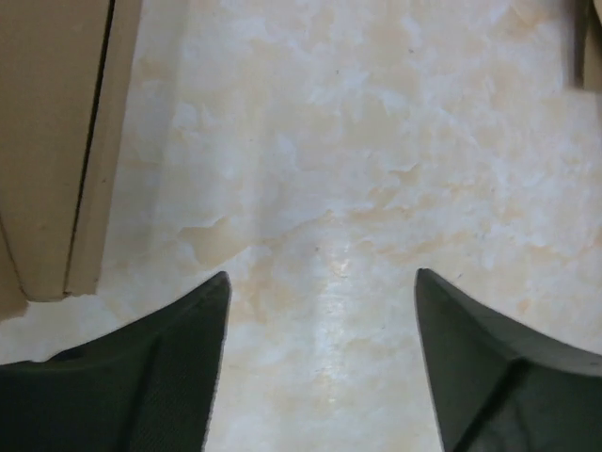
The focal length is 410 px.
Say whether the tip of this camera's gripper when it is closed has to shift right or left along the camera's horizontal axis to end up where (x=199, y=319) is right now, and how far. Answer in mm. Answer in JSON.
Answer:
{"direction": "left", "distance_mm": 37}

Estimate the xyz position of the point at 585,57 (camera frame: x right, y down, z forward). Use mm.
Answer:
(244, -144, 331)

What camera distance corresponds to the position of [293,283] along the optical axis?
27.5 cm

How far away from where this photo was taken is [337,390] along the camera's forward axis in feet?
0.94

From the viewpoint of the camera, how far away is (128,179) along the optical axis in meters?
0.24

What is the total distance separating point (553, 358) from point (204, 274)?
0.706 feet

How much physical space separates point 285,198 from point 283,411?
14.3cm

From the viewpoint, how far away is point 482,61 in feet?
1.05

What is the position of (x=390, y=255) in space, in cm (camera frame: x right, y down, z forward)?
(6.6, 2.2, 29.7)

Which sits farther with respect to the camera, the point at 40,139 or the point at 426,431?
the point at 426,431

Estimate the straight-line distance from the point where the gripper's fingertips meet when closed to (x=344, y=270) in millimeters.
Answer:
139

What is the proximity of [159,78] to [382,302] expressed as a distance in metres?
0.21

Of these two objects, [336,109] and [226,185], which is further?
[336,109]

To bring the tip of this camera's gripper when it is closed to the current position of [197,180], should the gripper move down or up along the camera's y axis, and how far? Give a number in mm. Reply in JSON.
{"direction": "up", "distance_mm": 48}

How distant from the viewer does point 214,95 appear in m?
0.26

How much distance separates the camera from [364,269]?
29.1 cm

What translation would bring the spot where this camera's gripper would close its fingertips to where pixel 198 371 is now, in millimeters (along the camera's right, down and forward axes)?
(-37, 21, -35)

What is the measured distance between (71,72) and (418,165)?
0.738 ft

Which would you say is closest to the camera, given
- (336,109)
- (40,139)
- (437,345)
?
(437,345)

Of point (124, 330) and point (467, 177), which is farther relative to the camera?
point (467, 177)

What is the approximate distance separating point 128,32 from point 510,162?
0.29m

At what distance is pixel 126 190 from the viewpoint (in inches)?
9.62

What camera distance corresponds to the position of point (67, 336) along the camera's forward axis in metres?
0.24

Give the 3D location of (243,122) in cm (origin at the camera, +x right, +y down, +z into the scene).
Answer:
(-3.7, -6.6, 26.4)

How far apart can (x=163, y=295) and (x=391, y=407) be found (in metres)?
0.18

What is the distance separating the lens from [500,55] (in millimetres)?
324

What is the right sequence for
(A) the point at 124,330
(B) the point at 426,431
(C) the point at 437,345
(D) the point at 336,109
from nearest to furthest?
(A) the point at 124,330 < (C) the point at 437,345 < (D) the point at 336,109 < (B) the point at 426,431
